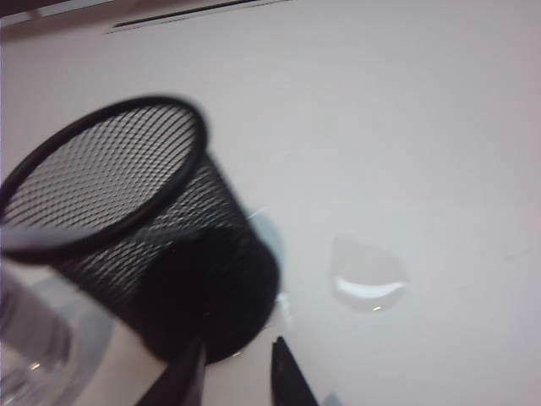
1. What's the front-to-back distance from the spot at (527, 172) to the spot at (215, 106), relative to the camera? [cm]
I'd say 15 cm.
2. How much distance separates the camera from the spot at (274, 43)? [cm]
I'd estimate 42 cm.
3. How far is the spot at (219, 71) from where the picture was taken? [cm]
That's 41 cm.
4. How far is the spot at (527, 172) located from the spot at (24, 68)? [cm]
Around 72 cm.
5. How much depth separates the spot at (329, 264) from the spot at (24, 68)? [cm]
That's about 42 cm.
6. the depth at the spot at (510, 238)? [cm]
Roughly 19 cm from the viewpoint.
